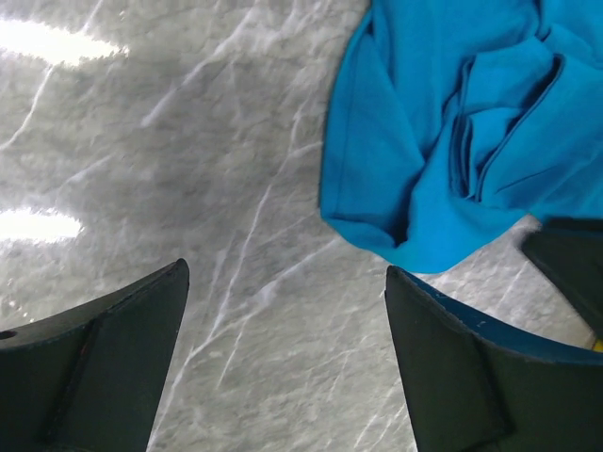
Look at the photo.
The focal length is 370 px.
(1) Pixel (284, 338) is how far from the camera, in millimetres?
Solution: 273 mm
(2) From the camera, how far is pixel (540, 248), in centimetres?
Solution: 19.9 cm
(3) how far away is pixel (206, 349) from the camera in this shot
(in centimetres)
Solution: 24.9 cm
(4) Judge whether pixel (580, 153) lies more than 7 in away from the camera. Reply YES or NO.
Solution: YES
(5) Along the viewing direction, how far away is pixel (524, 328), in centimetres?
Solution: 41.7 cm
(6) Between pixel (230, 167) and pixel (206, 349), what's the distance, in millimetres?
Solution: 125 mm
